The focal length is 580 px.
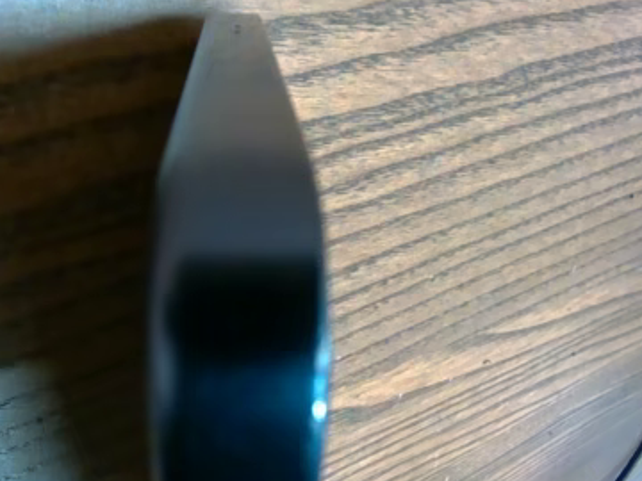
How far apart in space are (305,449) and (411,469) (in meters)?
0.166

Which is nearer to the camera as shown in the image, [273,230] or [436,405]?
[273,230]

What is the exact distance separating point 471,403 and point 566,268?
0.055m

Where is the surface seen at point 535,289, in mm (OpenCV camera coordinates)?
(69, 16, 197)

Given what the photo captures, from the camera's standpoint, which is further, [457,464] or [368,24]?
[457,464]

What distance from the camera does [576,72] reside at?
0.159 meters

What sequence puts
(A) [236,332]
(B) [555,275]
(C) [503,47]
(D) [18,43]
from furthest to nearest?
(B) [555,275], (C) [503,47], (D) [18,43], (A) [236,332]

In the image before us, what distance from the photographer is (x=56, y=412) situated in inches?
3.65

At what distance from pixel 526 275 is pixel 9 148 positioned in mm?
158

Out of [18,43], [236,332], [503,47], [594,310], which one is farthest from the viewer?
[594,310]

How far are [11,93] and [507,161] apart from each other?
0.393 ft

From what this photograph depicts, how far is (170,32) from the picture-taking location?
82mm

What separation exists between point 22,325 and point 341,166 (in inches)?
2.56

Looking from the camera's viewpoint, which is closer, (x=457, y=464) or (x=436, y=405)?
(x=436, y=405)

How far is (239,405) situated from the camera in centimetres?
4.0

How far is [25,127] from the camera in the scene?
7.3 centimetres

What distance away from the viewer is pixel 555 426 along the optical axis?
0.273 metres

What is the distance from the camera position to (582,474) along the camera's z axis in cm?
34.2

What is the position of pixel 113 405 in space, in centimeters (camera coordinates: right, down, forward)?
(-3.8, 3.0, 10.0)

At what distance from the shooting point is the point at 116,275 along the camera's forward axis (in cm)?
9.1

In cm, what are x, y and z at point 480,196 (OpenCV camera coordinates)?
(3.9, -1.1, 15.3)

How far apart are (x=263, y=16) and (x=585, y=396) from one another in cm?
25.5

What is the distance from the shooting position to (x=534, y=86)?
0.148m
